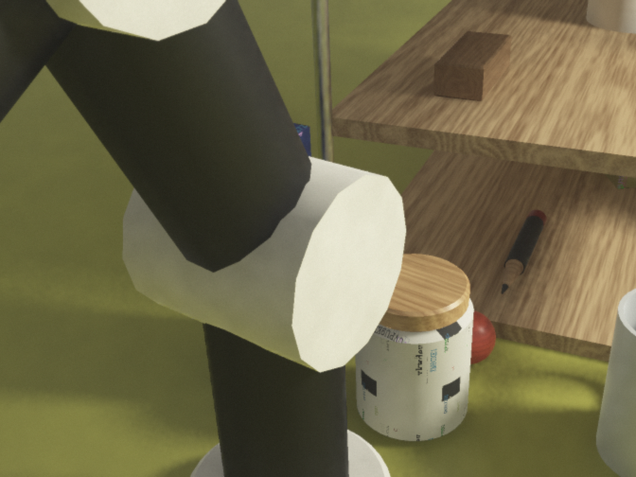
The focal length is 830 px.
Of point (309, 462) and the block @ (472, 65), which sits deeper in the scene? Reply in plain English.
The block @ (472, 65) lies farther out.
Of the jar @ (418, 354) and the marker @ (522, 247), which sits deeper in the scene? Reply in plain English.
The marker lies farther out.
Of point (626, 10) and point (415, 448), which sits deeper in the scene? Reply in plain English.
Point (626, 10) lies farther out.
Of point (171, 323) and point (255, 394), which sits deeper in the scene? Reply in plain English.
Point (171, 323) lies farther out.
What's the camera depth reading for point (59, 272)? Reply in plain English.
Approximately 0.754 metres.
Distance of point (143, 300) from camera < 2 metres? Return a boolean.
True
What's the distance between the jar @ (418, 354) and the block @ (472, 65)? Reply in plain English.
My estimate is 0.230 metres.
